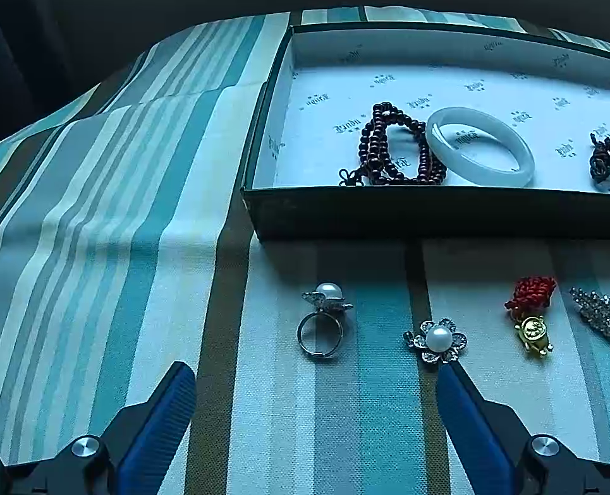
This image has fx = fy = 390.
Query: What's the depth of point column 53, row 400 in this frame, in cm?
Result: approximately 14.9 cm
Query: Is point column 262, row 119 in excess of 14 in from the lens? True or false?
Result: false
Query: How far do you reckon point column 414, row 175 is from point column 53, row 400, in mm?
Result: approximately 225 mm
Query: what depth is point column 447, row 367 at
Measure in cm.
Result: approximately 10.4 cm
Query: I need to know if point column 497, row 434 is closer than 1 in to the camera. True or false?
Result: false
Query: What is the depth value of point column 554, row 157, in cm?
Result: approximately 21.3 cm
